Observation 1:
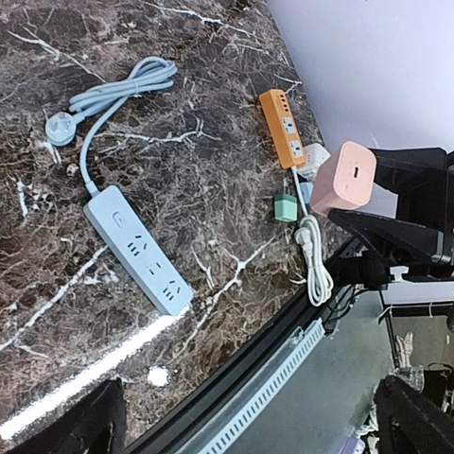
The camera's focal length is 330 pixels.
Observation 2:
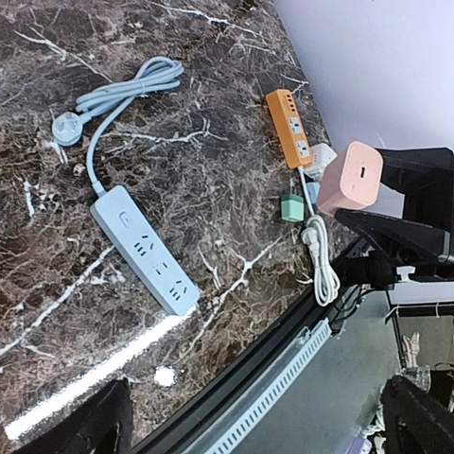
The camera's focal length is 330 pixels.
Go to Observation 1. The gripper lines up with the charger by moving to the right.
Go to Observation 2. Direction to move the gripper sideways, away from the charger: left.
